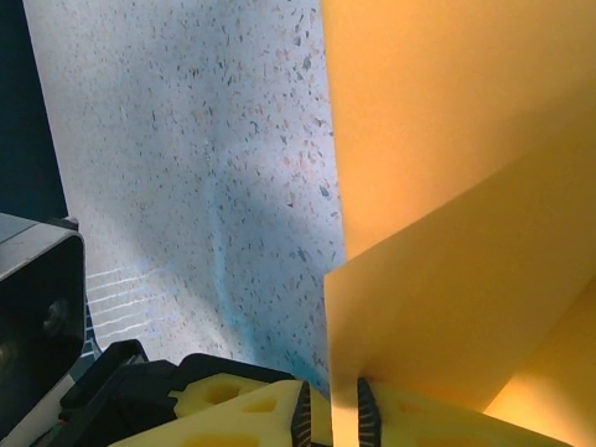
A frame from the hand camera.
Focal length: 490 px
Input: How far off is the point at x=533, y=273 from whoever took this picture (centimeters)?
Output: It's 7.8 centimeters away.
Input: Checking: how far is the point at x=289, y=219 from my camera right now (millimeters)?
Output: About 157 millimeters.
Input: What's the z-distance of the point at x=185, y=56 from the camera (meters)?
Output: Close to 0.200 meters.
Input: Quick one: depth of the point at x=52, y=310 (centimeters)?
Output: Depth: 12.6 centimeters.
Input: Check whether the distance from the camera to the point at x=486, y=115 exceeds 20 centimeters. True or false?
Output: false
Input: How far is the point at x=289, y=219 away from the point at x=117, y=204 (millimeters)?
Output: Just about 250 millimeters.
